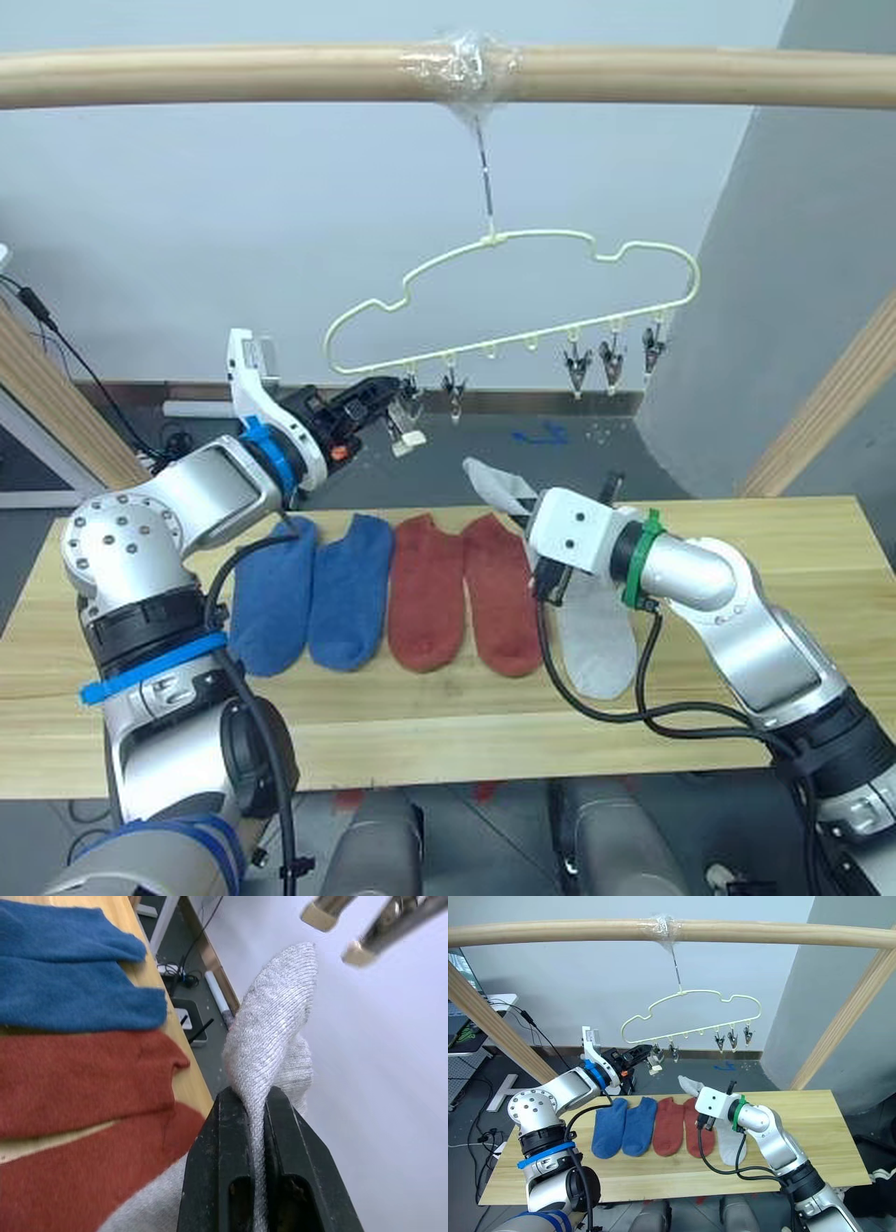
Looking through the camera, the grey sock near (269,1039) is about 8.4 cm away.
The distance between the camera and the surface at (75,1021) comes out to 24.7 cm.
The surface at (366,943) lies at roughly 14.4 cm from the camera.
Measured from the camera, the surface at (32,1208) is 15.9 cm away.
